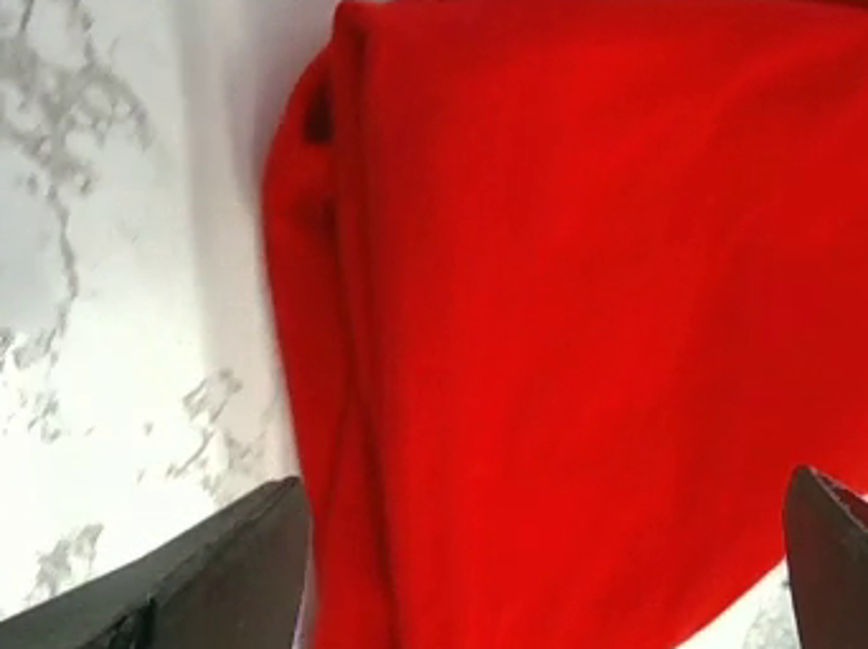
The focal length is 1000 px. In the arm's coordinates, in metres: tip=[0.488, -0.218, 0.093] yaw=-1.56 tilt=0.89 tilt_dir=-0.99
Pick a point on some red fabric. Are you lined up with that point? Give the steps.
Red fabric: pixel (620, 234)
Going straight down, the gripper lands at: (270, 354)
Gap right in the picture ~ 0.084 m
Gap up in the picture ~ 0.009 m
Picture right, in the arm's axes = (cos(yaw), sin(yaw)) = (cos(-1.56), sin(-1.56)) = (0.011, -1.000)
Picture up, in the arm's axes = (-sin(yaw), cos(yaw)) = (1.000, 0.011)
Move = gap right * picture right + gap up * picture up = 0.084 * (0.011, -1.000) + 0.009 * (1.000, 0.011) = (0.010, -0.084) m
Target = tip + move = (0.488, -0.218) + (0.010, -0.084) = (0.498, -0.302) m
Length of the move = sqrt(0.010**2 + (-0.084)**2) = 0.085 m
Lined up (within 0.02 m)? 0.085 >= 0.02, so no
